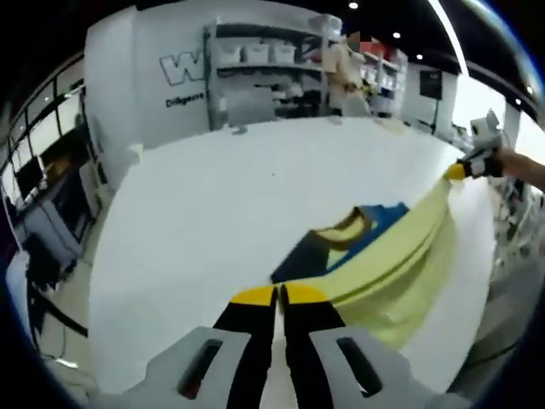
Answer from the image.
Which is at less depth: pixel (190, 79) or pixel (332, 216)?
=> Pixel (332, 216) is the nearer one.
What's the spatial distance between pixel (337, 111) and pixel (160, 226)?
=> It comes to 163.7 cm.
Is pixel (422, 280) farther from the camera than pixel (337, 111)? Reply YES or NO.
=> NO
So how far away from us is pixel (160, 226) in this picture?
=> Around 32.4 cm.
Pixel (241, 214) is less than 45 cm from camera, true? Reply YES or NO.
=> YES
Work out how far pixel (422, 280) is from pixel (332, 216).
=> Somewhere around 21.8 cm.
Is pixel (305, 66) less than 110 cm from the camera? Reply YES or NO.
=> NO
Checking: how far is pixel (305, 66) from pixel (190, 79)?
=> Around 152.6 cm, point to point.
